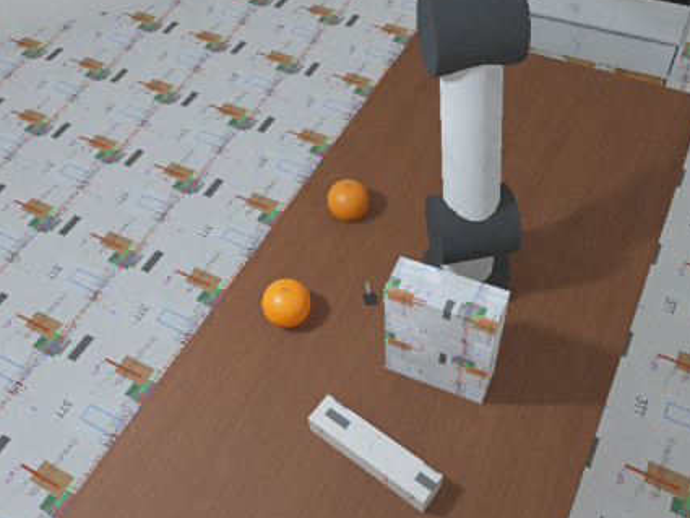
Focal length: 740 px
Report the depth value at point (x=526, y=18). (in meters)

0.874 meters

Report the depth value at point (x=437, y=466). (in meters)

1.030 meters

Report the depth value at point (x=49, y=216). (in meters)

2.530 meters

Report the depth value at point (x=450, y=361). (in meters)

1.024 meters

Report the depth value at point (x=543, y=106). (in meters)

1.452 meters

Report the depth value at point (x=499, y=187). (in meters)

1.048 meters

